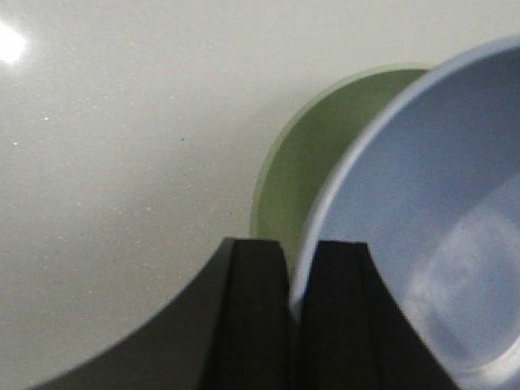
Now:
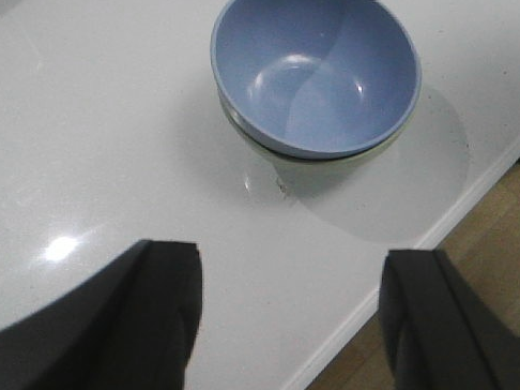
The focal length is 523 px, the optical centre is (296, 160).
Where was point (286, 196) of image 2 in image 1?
hidden
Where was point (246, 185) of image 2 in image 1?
hidden
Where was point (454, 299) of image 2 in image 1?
on the gripper
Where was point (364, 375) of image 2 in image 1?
hidden
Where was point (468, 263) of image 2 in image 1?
hidden
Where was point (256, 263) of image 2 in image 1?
out of view
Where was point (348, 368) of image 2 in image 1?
hidden
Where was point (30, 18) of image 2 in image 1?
out of view
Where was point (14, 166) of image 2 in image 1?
out of view
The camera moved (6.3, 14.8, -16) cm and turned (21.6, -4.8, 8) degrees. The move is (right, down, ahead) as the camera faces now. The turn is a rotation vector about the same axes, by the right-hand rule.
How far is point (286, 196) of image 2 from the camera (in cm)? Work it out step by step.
Match in image 1: hidden, so can't triangulate
Estimated depth ≈ 36.4 cm
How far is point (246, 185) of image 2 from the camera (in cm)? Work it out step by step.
Match in image 1: hidden, so can't triangulate
Estimated depth ≈ 36.9 cm
